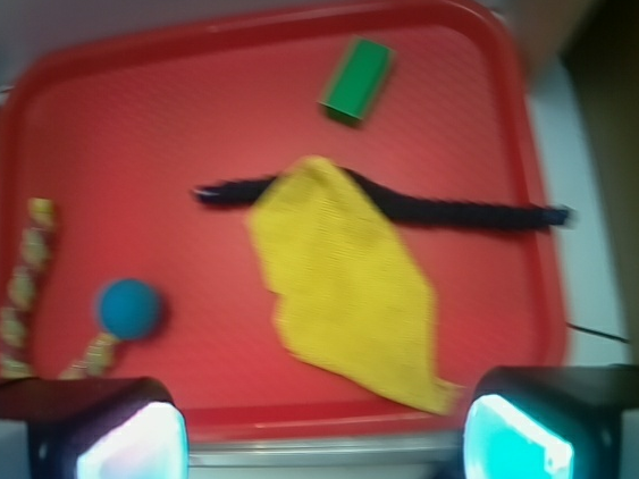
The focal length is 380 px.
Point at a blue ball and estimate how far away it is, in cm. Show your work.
Position in the image: (129, 304)
Opposite edges: (98, 309), (161, 309)
Size in the image = 161 − 98 = 63 px
Real size ≈ 4.9 cm
Depth = focal length × real size ÷ size in the image = 380 × 4.9 ÷ 63 = 29.6 cm
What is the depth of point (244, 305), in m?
0.31
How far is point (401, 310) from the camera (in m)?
0.30
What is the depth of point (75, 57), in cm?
34.3
